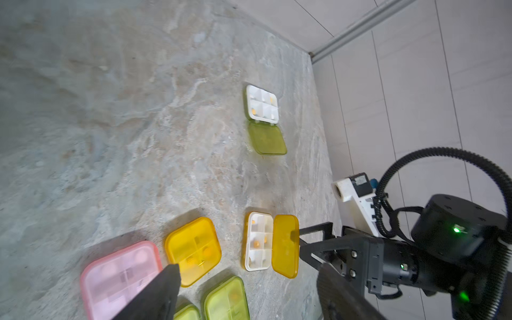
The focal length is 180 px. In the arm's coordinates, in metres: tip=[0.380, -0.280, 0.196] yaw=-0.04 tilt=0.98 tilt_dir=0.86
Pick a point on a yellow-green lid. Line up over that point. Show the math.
Yellow-green lid: at (226, 300)
Spot straight below the gripper: (151, 238)
Offset right in the picture ≈ 0.111 m
Offset up in the picture ≈ -0.091 m
Picture right, in the arm's axes = (cos(yaw), sin(yaw)) = (cos(-0.04), sin(-0.04)) = (0.999, -0.040)
Picture up, in the arm's axes = (-sin(yaw), cos(yaw)) = (0.040, 0.999)
Move = offset right × picture right + offset up × picture up = 0.111 × (0.999, -0.040) + (-0.091) × (0.040, 0.999) = (0.107, -0.095) m
New position = tip + move = (0.380, -0.280) + (0.107, -0.095) = (0.487, -0.375) m
Distance to move = √(0.107² + (-0.095)²) = 0.143 m
Lined up already (within 0.02 m)? 0.143 ≥ 0.02, so no
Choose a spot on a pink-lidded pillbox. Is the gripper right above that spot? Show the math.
Pink-lidded pillbox: at (116, 277)
Spot straight below the gripper: (151, 238)
Offset right in the picture ≈ -0.032 m
Offset up in the picture ≈ -0.034 m
Picture right, in the arm's axes = (cos(yaw), sin(yaw)) = (cos(-0.04), sin(-0.04)) = (0.999, -0.040)
Picture up, in the arm's axes = (-sin(yaw), cos(yaw)) = (0.040, 0.999)
Move = offset right × picture right + offset up × picture up = -0.032 × (0.999, -0.040) + (-0.034) × (0.040, 0.999) = (-0.033, -0.033) m
New position = tip + move = (0.380, -0.280) + (-0.033, -0.033) = (0.347, -0.313) m
Distance to move = √((-0.033)² + (-0.033)²) = 0.047 m
Lined up (within 0.02 m)? 0.047 ≥ 0.02, so no
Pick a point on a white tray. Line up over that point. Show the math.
White tray: at (262, 100)
Spot straight below the gripper: (151, 238)
Offset right in the picture ≈ 0.180 m
Offset up in the picture ≈ 0.247 m
Picture right, in the arm's axes = (cos(yaw), sin(yaw)) = (cos(-0.04), sin(-0.04)) = (0.999, -0.040)
Picture up, in the arm's axes = (-sin(yaw), cos(yaw)) = (0.040, 0.999)
Move = offset right × picture right + offset up × picture up = 0.180 × (0.999, -0.040) + 0.247 × (0.040, 0.999) = (0.190, 0.240) m
New position = tip + move = (0.380, -0.280) + (0.190, 0.240) = (0.570, -0.040) m
Distance to move = √(0.190² + 0.240²) = 0.306 m
Lined up already (within 0.02 m)? 0.306 ≥ 0.02, so no
